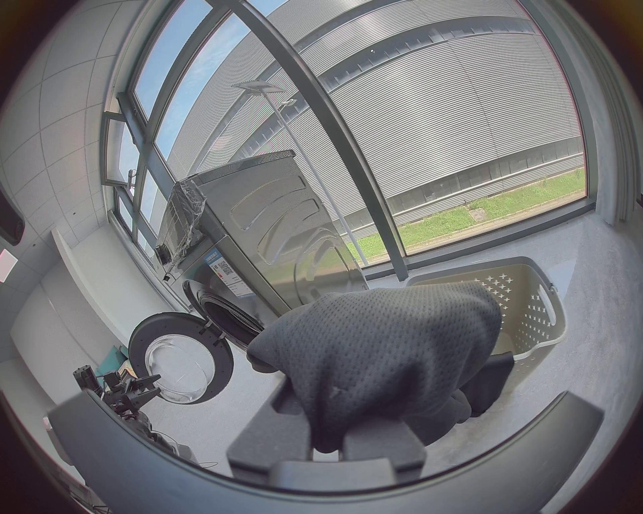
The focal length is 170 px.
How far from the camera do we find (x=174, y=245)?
0.996 ft

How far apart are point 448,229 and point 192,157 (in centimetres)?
190.5

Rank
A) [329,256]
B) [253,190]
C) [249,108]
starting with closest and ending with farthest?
[253,190] → [329,256] → [249,108]

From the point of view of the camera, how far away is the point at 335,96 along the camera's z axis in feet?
2.11

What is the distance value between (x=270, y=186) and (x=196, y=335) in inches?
25.02

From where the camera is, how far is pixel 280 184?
0.42m

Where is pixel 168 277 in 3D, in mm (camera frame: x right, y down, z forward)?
(-542, 74, 485)

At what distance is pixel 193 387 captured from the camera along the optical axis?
50.6 centimetres

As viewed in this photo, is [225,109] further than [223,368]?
Yes

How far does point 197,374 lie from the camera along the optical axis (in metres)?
0.52

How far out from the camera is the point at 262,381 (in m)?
0.85

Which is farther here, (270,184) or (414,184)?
(414,184)

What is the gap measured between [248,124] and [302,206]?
806 millimetres

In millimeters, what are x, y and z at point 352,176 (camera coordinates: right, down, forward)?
(137, -356, 725)

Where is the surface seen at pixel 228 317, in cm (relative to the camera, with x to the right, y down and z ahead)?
(-38.2, 25.1, 63.9)

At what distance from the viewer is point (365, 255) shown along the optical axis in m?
1.13

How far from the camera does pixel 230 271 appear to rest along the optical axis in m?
0.28

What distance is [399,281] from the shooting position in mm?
973

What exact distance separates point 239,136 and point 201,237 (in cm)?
99.2

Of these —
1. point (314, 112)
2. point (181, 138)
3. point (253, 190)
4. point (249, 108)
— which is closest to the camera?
point (253, 190)

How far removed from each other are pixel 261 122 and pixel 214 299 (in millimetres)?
945

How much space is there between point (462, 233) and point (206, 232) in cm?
115.5

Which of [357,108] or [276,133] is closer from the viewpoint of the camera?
[357,108]
